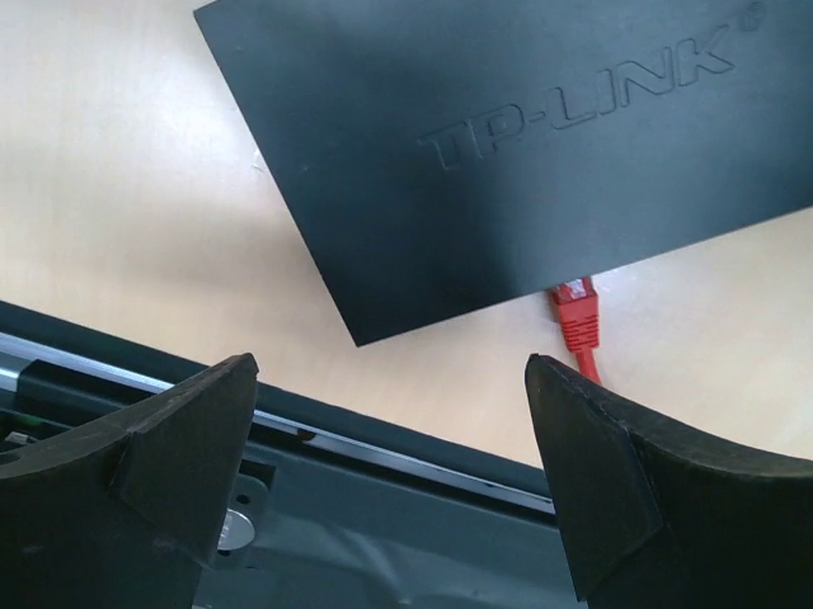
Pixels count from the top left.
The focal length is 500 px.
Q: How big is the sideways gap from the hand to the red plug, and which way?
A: Lining my fingers up with the red plug takes a sideways move of 2.3 in right.
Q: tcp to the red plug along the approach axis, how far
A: The red plug lies ahead of the gripper tips, along the gripper axis, by 0.9 in.
